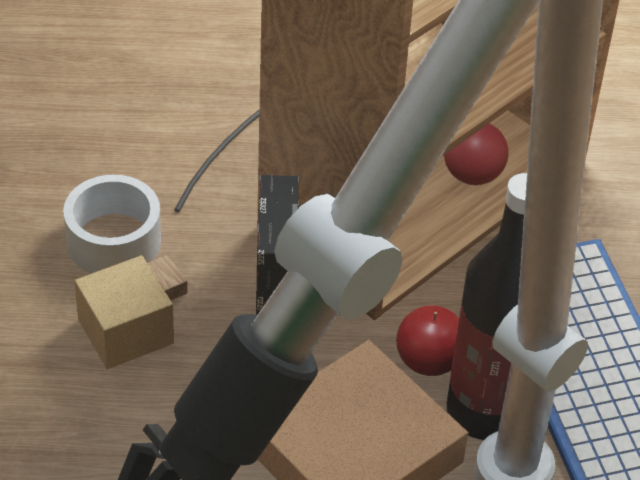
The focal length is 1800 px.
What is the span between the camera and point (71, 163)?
1.881m

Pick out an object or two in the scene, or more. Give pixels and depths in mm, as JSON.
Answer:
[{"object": "box", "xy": [124, 312], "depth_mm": 1672}, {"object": "ball", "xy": [479, 157], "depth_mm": 1820}]

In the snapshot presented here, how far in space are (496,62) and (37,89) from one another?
3.166 ft

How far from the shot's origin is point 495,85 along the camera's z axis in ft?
5.616

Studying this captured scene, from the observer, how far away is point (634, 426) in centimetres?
166.1

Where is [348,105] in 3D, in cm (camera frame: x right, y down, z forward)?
(2.5, -11.9, 159.2)

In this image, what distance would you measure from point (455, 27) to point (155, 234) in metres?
0.751

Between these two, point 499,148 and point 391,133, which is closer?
point 391,133

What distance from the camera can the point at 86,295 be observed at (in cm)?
168.4

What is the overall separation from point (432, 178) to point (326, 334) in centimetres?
23.2

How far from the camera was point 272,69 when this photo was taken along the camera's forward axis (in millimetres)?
1654

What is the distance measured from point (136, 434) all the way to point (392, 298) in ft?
0.950

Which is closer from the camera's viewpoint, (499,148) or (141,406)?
(141,406)

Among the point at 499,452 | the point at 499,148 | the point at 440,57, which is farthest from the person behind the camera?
the point at 499,148

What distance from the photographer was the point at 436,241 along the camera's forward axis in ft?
5.951

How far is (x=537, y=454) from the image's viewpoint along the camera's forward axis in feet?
5.182

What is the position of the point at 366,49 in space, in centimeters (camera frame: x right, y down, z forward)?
(3.9, -16.2, 152.7)

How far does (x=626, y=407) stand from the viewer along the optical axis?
1.675 m
